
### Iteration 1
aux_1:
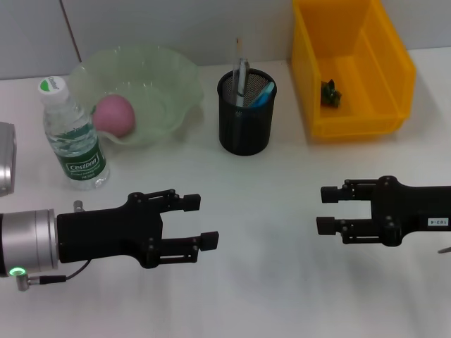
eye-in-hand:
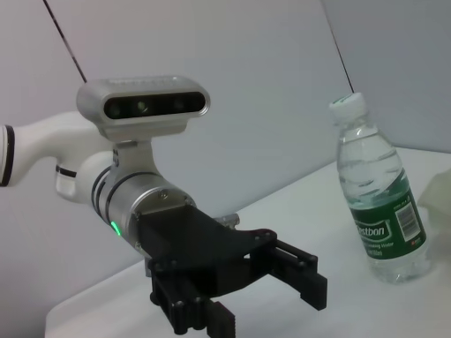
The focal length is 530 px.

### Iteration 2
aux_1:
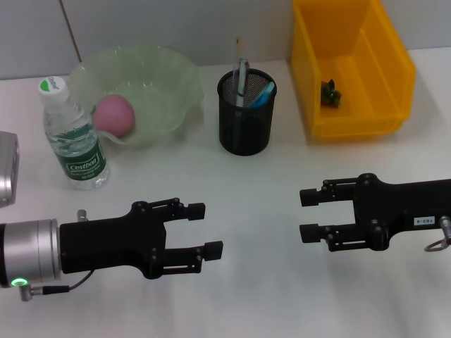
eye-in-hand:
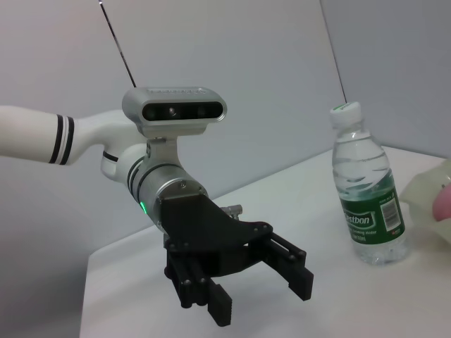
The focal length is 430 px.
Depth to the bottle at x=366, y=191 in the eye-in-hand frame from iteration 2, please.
I'd say 17 inches.
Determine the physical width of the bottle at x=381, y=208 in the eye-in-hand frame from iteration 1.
Probably around 2 inches.
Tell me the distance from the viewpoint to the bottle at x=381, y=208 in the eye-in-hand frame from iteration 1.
About 19 inches.
